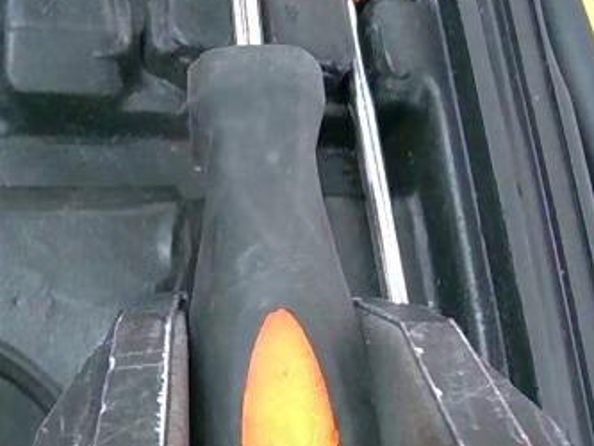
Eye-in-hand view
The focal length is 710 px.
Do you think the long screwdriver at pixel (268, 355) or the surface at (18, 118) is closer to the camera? the long screwdriver at pixel (268, 355)
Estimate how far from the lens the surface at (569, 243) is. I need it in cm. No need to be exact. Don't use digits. fourteen centimetres
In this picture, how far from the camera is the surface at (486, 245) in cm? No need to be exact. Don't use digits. fourteen centimetres
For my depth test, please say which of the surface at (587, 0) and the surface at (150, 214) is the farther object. the surface at (587, 0)
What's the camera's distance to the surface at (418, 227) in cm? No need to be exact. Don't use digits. fourteen centimetres
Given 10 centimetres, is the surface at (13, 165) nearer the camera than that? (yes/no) no
